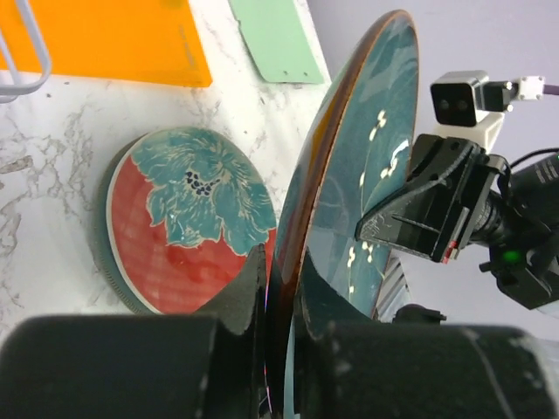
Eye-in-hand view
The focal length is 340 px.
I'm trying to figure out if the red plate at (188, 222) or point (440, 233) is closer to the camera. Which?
point (440, 233)
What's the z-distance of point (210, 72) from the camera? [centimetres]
43.7
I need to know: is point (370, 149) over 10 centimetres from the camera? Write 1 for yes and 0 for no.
1
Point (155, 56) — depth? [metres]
0.390
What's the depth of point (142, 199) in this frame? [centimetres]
32.2
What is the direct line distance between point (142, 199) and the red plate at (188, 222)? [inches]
2.2
